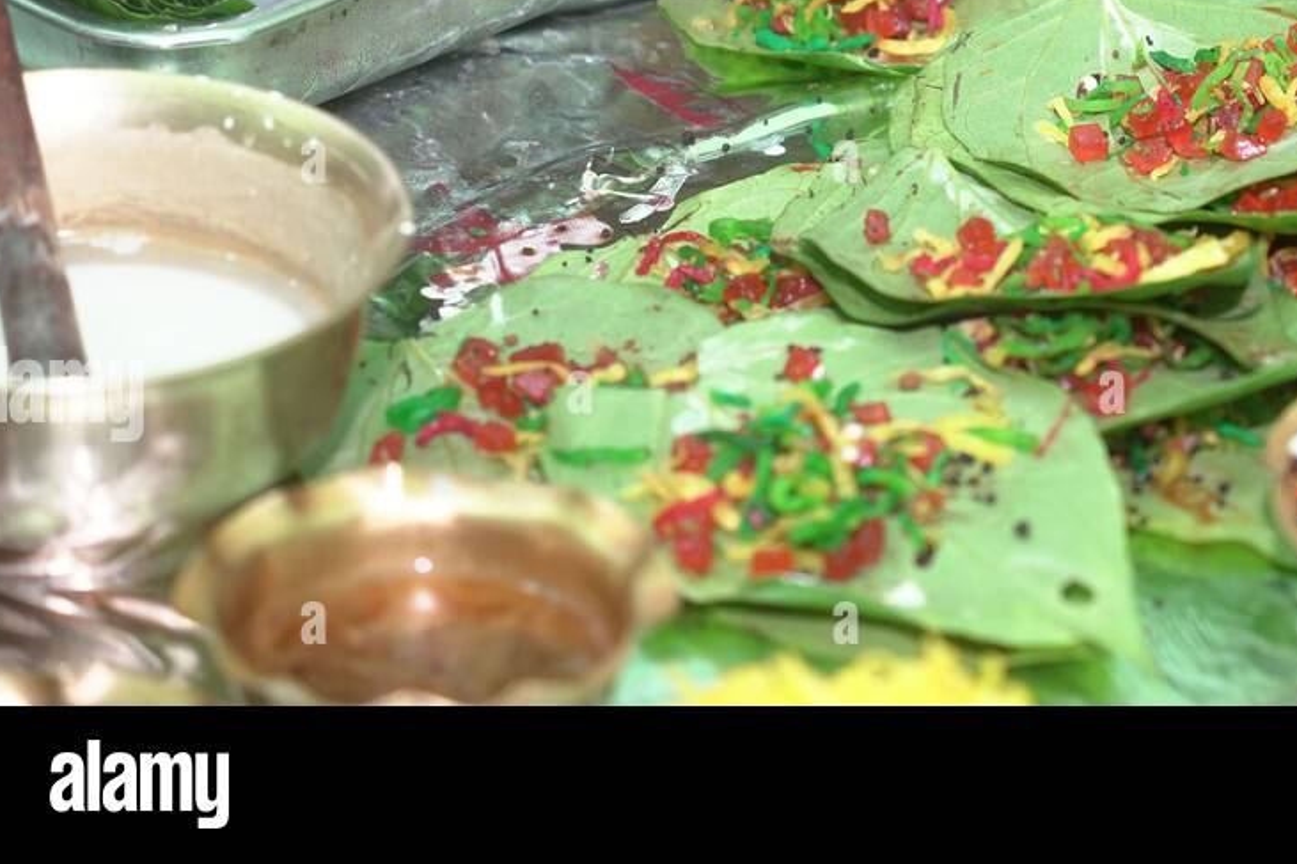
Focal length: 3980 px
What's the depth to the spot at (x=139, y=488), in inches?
34.3

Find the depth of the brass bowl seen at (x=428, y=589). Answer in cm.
85.9

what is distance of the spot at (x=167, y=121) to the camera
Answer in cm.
93.1

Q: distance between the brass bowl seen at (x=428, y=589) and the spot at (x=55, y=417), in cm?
8.8

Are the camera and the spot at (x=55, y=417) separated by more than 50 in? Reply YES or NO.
NO

